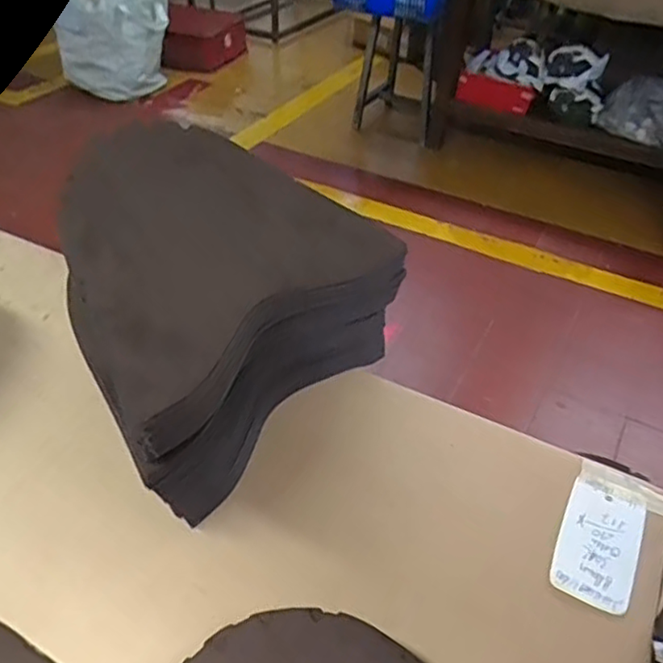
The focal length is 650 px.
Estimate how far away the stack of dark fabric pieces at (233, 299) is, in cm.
49.1
